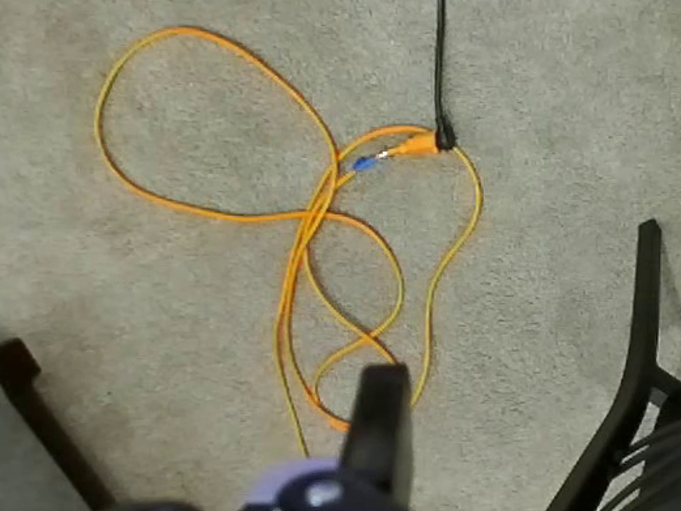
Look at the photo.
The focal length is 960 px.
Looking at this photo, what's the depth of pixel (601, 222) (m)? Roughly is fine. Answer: 1.35 metres.
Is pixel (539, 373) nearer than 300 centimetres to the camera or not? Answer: Yes.
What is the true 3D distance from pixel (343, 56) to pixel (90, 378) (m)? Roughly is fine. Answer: 0.77 metres.
